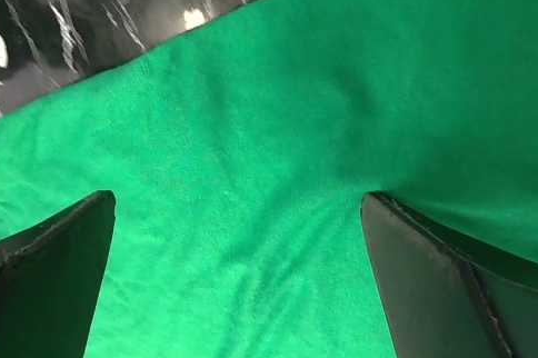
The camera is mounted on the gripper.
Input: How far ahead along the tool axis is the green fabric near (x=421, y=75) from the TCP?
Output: 0.009 metres.
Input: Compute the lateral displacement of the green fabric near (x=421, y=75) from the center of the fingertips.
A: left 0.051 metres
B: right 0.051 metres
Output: B
